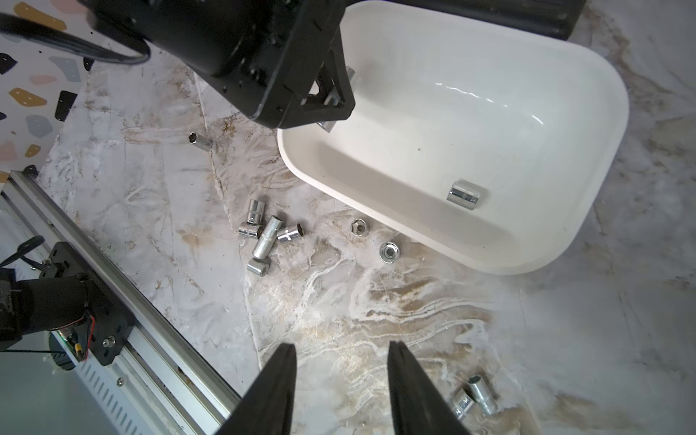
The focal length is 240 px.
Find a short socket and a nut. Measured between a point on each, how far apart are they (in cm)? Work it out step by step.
Short socket: pixel (293, 231), depth ~ 26.8 cm
Nut: pixel (359, 227), depth ~ 25.4 cm
Difference in the image plane ~ 7.1 cm
Depth difference = 26.8 - 25.4 = 1.4 cm
Straight-line distance = sqrt(difference in the image plane**2 + depth difference**2) = sqrt(7.1**2 + 1.4**2) = 7.2 cm
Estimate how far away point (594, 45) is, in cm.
22.4
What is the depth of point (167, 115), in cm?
36.2
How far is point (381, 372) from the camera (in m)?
0.241
